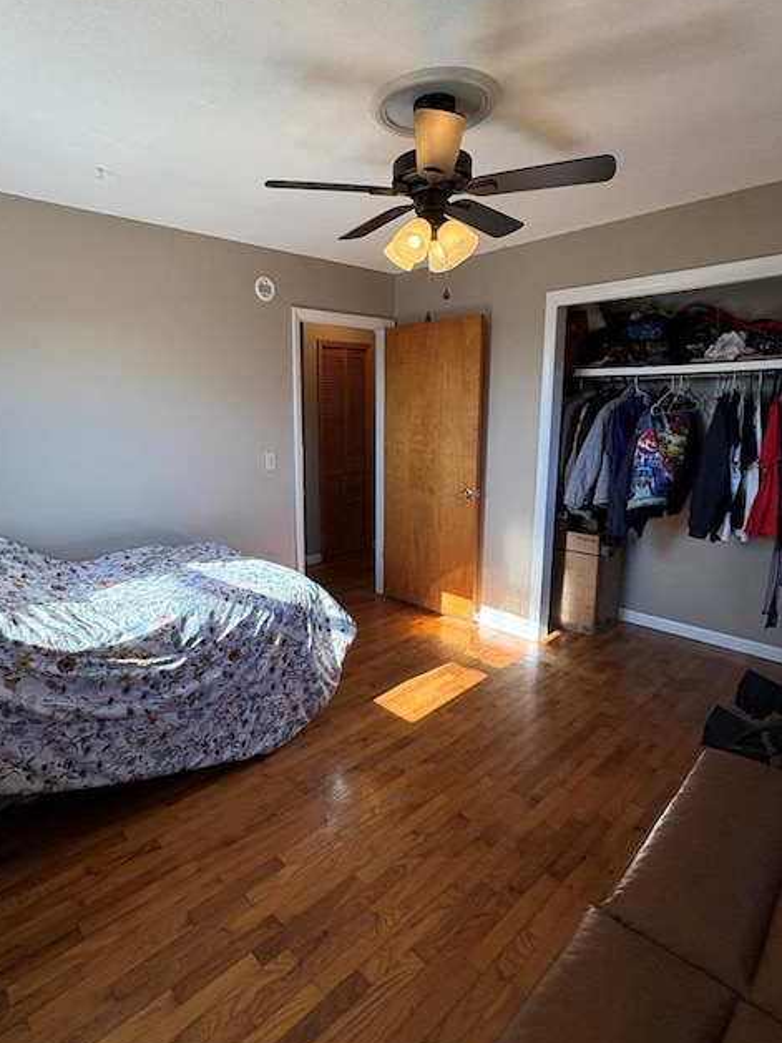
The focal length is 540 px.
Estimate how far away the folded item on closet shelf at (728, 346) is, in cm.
254.3
